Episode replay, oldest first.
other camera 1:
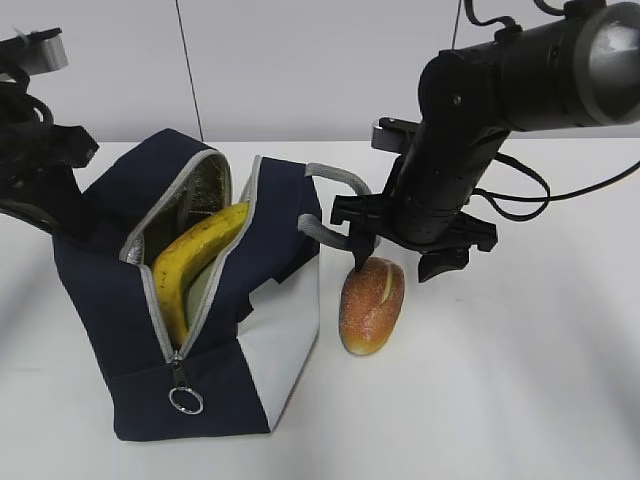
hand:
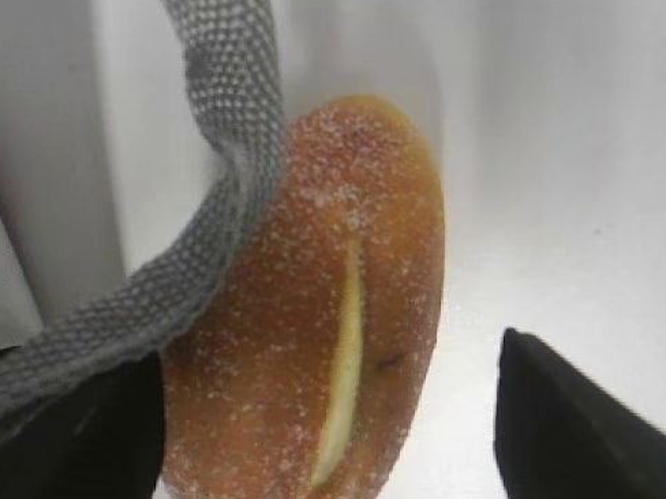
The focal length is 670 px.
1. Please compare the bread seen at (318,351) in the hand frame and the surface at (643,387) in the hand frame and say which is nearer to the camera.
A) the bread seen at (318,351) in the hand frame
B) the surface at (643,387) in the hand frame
A
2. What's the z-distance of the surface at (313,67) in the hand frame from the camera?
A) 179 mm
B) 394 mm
A
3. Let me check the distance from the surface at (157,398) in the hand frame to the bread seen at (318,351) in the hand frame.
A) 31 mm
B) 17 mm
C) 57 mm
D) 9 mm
A
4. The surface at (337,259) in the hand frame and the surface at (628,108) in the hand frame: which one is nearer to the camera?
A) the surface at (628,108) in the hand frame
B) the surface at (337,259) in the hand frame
B
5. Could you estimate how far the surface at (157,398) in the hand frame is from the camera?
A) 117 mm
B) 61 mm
A
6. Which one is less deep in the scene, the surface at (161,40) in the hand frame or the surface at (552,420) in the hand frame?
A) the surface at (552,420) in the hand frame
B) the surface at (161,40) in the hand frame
A
